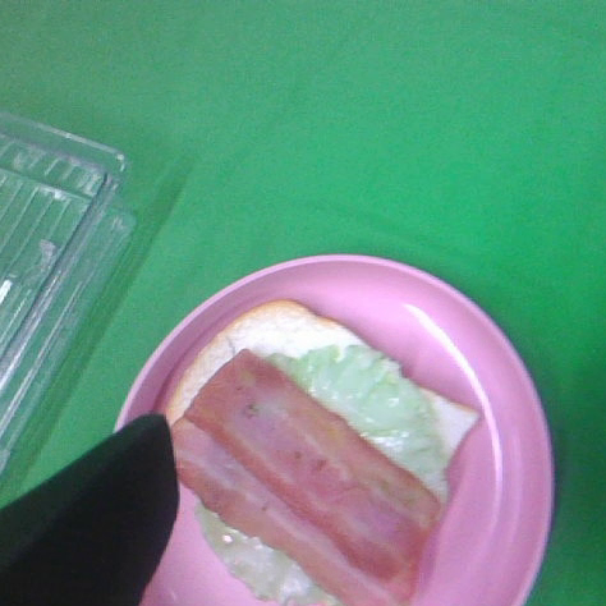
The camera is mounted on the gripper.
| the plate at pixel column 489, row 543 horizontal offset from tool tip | right 0.05 m |
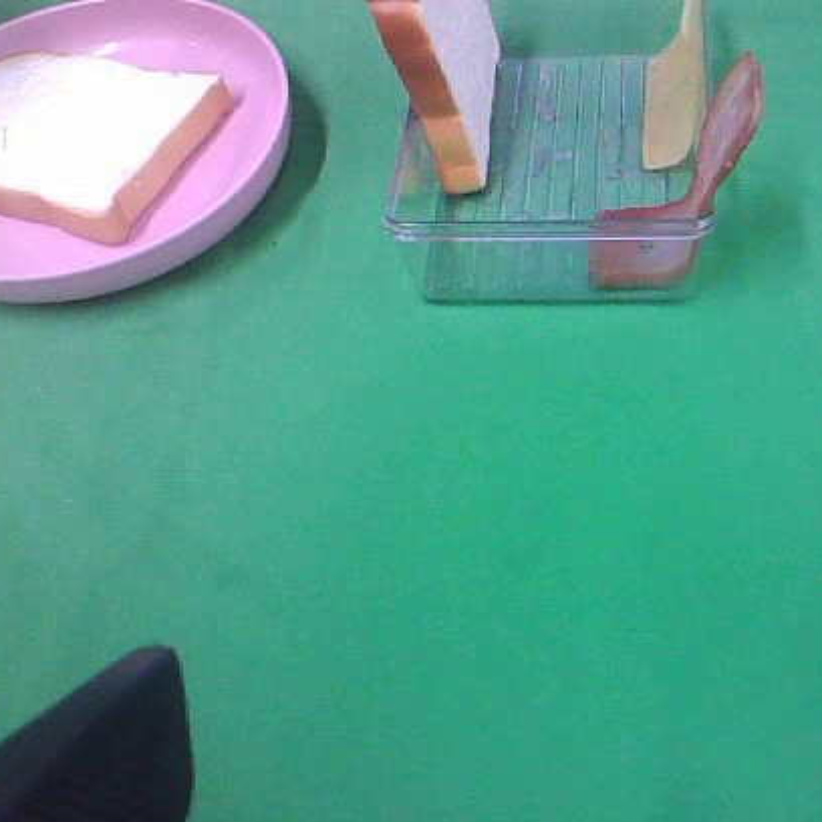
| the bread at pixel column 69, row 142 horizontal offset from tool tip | left 0.20 m |
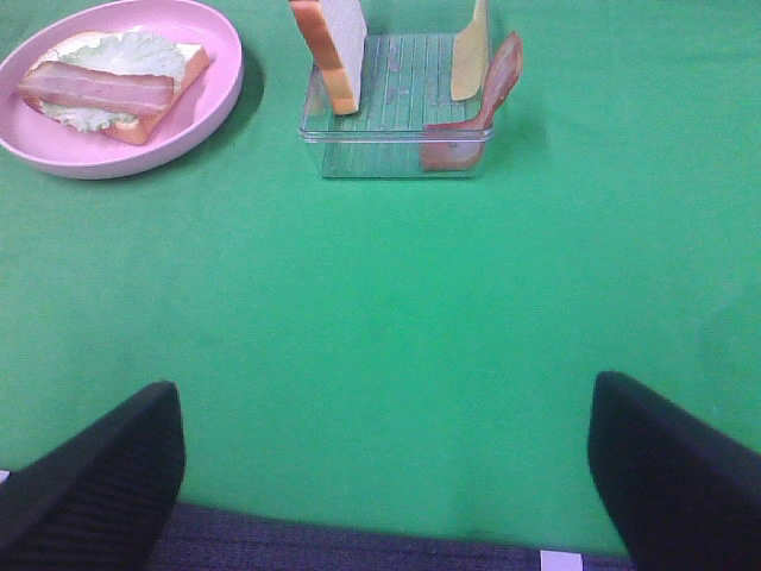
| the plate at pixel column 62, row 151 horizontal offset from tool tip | left 0.24 m |
